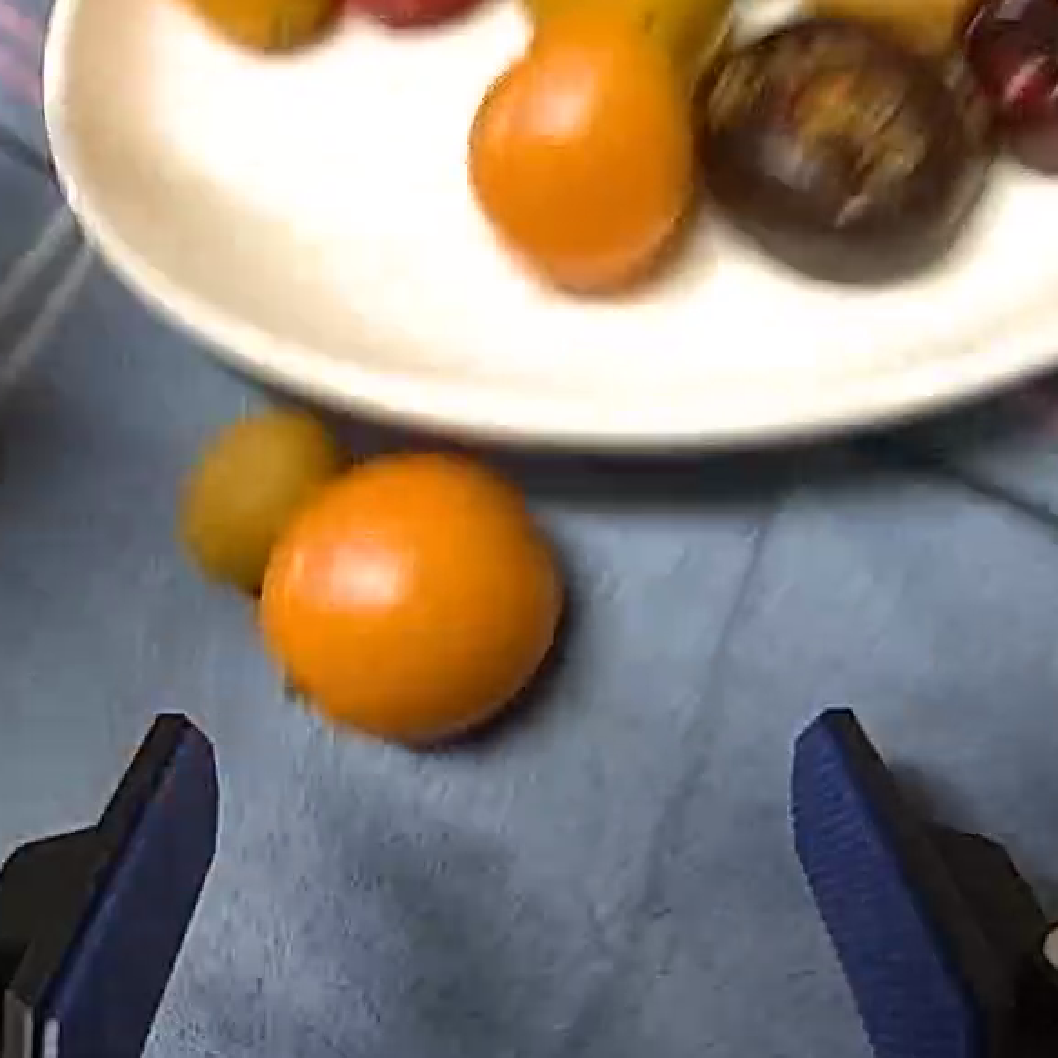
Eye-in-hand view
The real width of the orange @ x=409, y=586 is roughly 0.038 meters.
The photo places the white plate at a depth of 0.202 meters.
